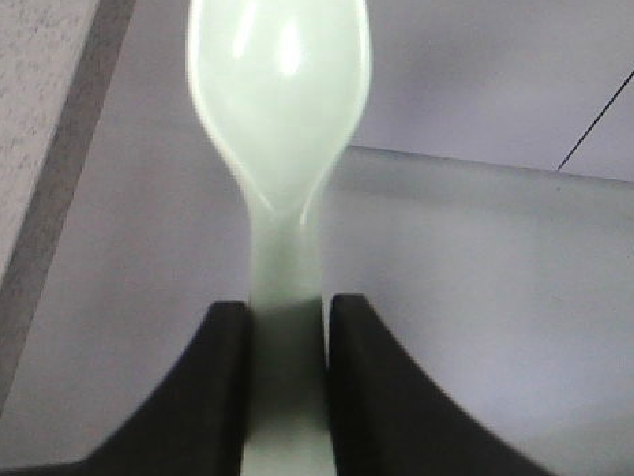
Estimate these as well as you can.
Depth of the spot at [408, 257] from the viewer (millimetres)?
Roughly 1135 mm
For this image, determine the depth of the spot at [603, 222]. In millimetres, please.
Roughly 1151 mm
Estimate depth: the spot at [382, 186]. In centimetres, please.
Roughly 116.1 cm
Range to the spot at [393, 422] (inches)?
Roughly 3.2 in
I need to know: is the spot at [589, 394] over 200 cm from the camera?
Nope
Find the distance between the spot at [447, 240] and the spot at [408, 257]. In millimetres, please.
Roughly 70 mm
